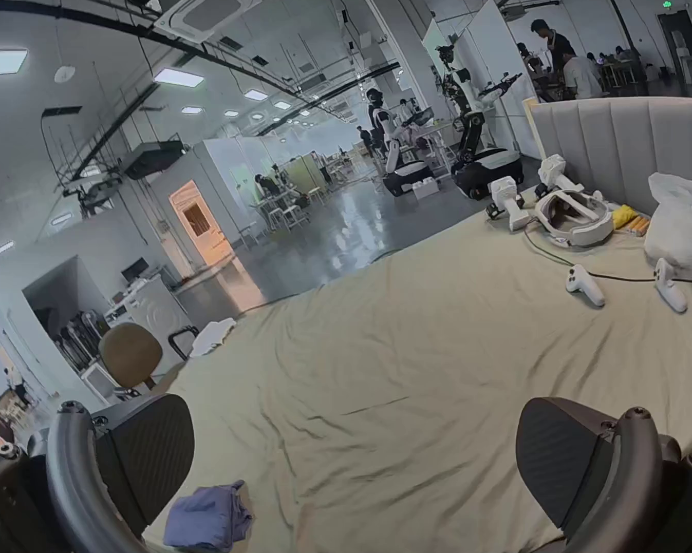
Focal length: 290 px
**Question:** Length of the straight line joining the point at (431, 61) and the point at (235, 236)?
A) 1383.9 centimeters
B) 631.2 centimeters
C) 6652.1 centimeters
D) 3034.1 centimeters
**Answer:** B

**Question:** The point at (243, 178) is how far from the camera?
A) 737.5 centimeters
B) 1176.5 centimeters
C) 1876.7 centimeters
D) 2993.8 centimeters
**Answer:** A

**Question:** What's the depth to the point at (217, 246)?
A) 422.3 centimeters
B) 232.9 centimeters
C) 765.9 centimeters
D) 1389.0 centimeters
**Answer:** C

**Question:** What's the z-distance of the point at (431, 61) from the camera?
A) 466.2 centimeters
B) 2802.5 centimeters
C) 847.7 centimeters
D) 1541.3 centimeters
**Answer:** A

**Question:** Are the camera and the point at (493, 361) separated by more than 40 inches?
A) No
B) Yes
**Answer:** A

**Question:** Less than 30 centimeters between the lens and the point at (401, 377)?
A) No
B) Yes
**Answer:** A

